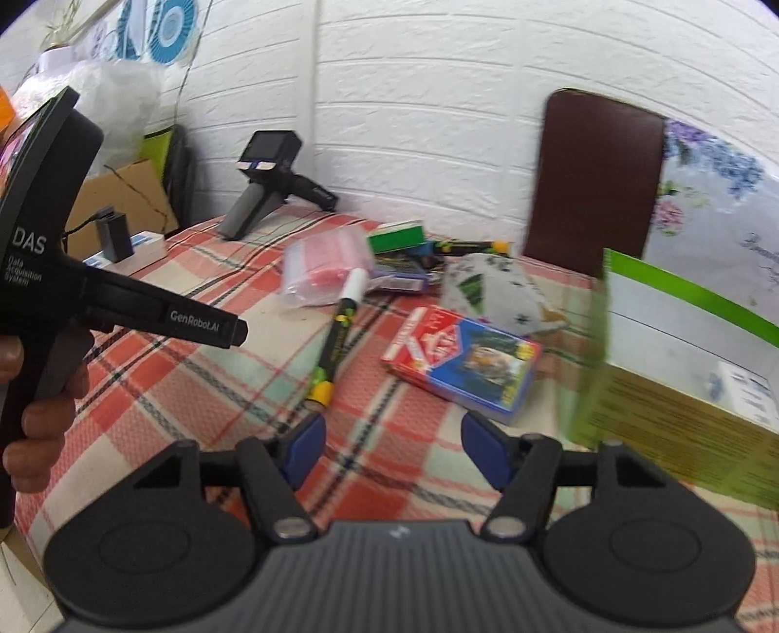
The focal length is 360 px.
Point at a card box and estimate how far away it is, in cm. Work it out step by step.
Pixel: (463, 361)
Edges: (399, 332), (528, 387)
Apparent span = sqrt((528 - 399)^2 + (387 - 332)^2) = 140 px
Physical span ≈ 9.6 cm
Depth = focal length * physical span / apparent span = 360 * 9.6 / 140 = 24.7 cm
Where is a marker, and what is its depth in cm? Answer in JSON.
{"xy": [336, 341], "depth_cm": 25.2}
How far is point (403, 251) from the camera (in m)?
0.382
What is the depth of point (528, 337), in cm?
25.8
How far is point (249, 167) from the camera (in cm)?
44.6
